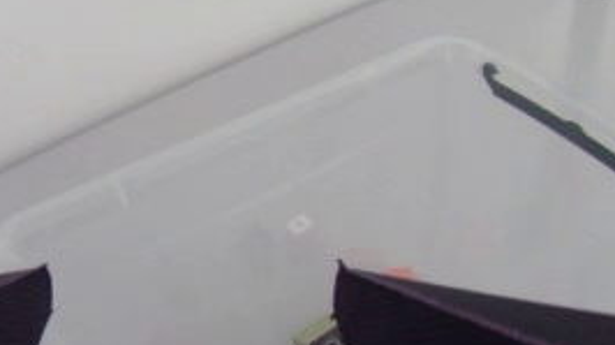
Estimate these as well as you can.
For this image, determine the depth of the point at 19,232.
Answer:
Depth: 19.5cm.
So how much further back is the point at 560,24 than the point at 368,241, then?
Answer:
37.0cm farther.
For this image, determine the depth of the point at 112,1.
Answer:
Depth: 51.0cm.
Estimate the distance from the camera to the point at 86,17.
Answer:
Looks like 49.9cm.
